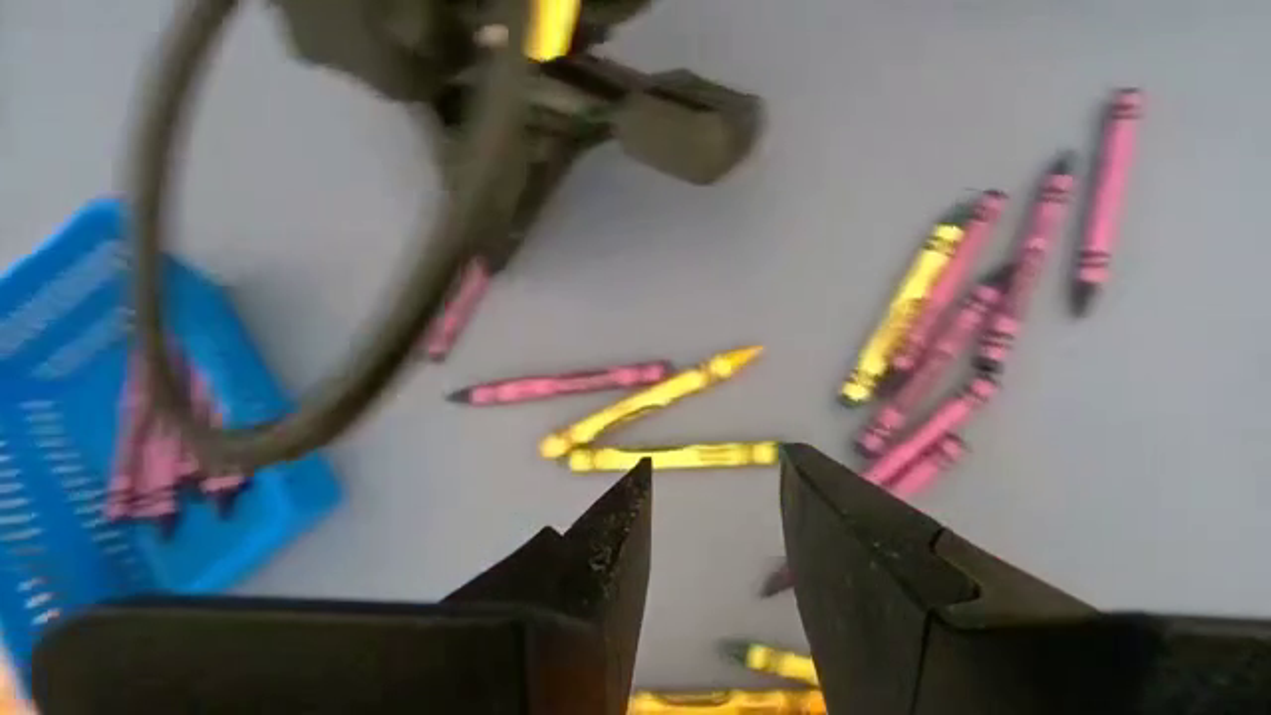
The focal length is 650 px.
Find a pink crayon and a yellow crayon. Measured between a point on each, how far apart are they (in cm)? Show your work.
Pink crayon: at (1127, 102), depth ≈ 24.3 cm
Yellow crayon: at (690, 380), depth ≈ 25.1 cm
Offset across the image ≈ 19.8 cm
Depth offset = 25.1 − 24.3 = 0.8 cm
Distance = √(offset across the image² + depth offset²) = √(19.8² + 0.8²) = 19.8 cm
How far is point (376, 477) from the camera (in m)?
0.270
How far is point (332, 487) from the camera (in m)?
0.263
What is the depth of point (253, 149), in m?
0.304
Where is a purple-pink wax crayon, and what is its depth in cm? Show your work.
Pixel: (978, 229)
Opposite edges: (900, 375), (997, 191)
Size in the image = √((997 − 900)² + (375 − 191)²) = 208 px
Real size ≈ 8.1 cm
Distance from the camera = focal length × real size / size in the image = 650 × 8.1 / 208 = 25.3 cm
